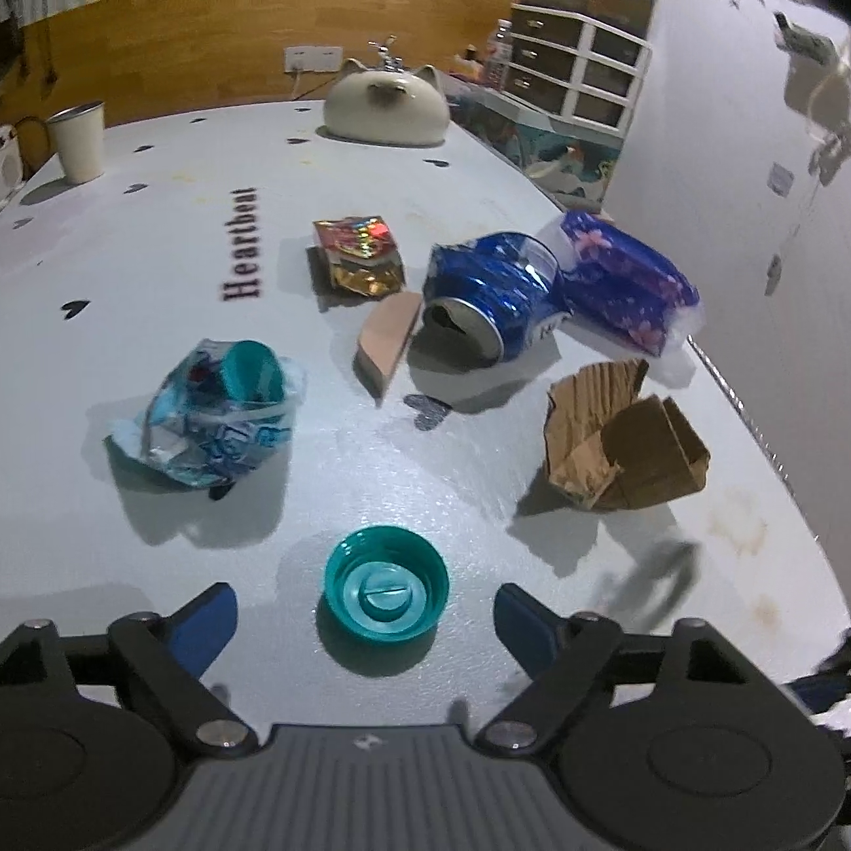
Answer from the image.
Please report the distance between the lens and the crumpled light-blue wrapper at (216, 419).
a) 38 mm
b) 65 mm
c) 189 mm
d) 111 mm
c

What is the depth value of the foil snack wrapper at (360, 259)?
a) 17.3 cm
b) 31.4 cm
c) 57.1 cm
b

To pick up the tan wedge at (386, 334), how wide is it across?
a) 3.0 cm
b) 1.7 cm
a

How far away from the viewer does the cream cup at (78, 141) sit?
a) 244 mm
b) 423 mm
b

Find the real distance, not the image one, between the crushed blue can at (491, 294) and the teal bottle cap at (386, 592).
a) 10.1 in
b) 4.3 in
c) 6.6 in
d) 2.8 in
c

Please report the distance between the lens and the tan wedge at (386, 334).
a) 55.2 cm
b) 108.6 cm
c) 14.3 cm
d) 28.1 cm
d

